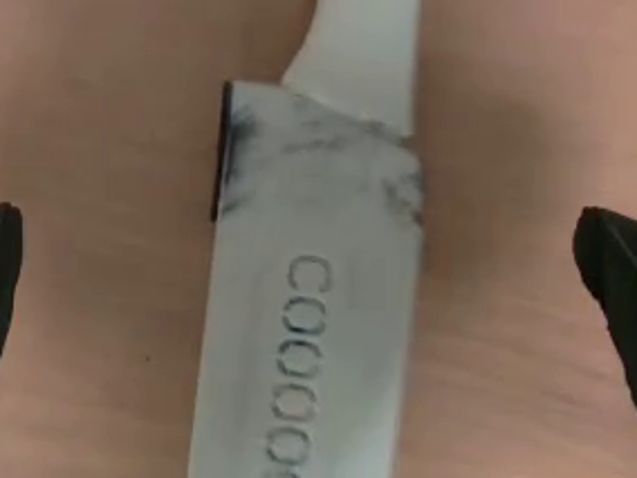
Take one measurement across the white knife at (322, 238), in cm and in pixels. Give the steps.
Physical size ≈ 4.7 cm
Opposite edges: (219, 228), (419, 248)
Size in pixels = √((419 - 219)² + (248 - 228)²) = 201 px
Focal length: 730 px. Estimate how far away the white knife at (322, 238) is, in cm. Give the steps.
Depth = focal length · physical size / size in pixels = 730 · 4.7 / 201 = 17.1 cm
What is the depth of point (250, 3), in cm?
18.3
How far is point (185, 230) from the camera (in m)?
0.176
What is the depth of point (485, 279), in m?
0.177
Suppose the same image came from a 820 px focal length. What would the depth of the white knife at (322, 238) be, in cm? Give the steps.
Depth = focal length · physical size / size in pixels = 820 · 4.7 / 201 = 19.2 cm
